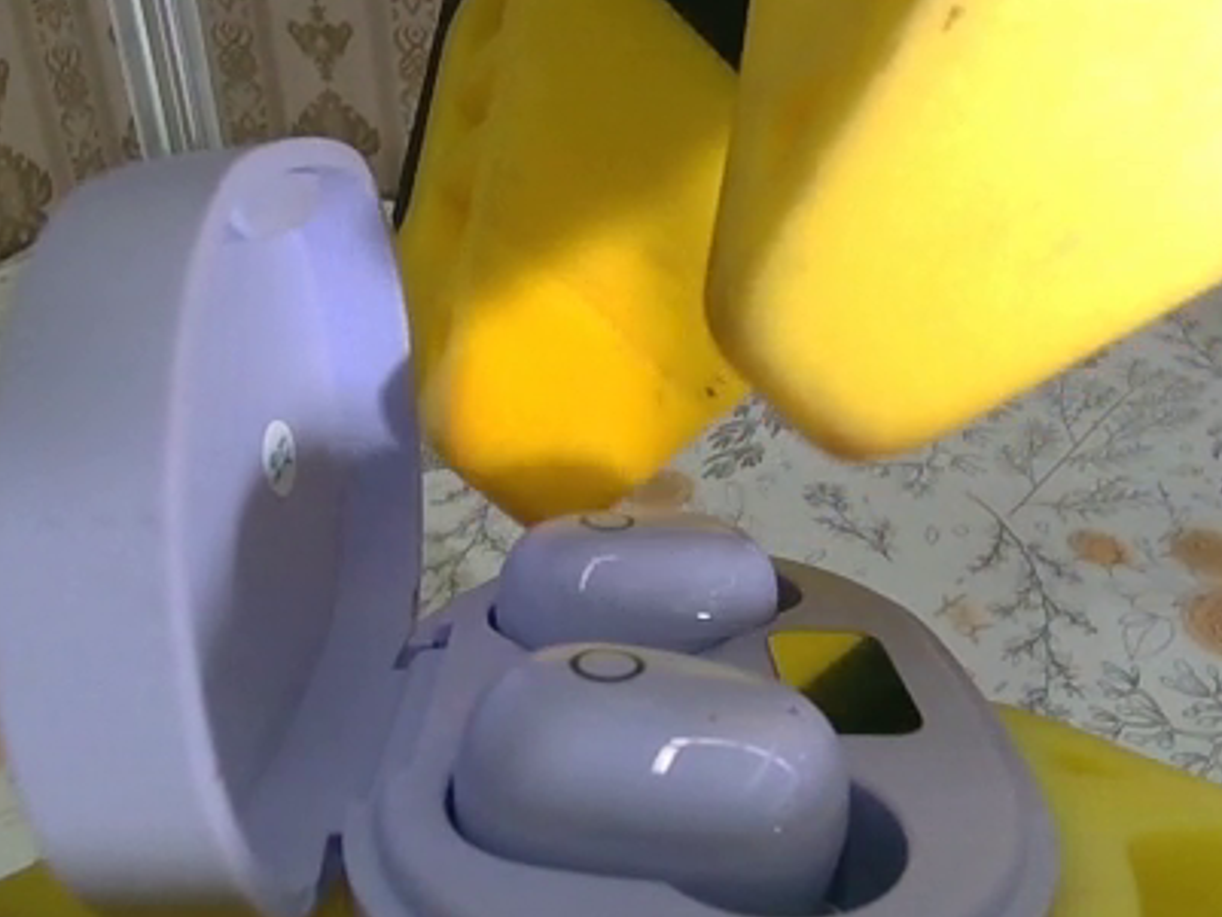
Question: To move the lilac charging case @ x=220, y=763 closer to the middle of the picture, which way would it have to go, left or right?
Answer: right

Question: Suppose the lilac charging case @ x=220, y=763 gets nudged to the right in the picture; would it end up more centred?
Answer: yes

